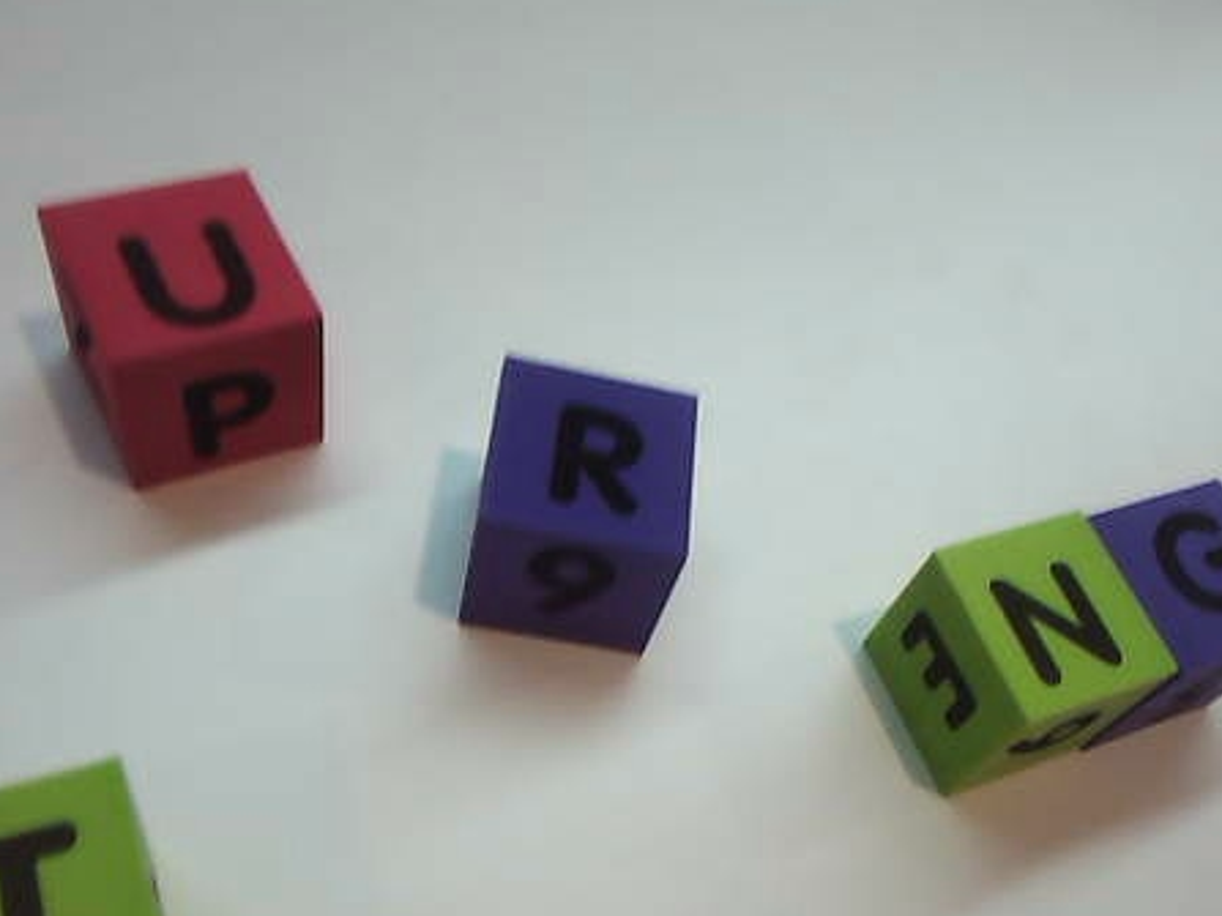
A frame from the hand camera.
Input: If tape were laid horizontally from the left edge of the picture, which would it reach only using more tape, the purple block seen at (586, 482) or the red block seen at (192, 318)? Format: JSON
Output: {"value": "the purple block"}
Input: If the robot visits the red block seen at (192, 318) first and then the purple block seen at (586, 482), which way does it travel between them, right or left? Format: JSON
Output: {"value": "right"}
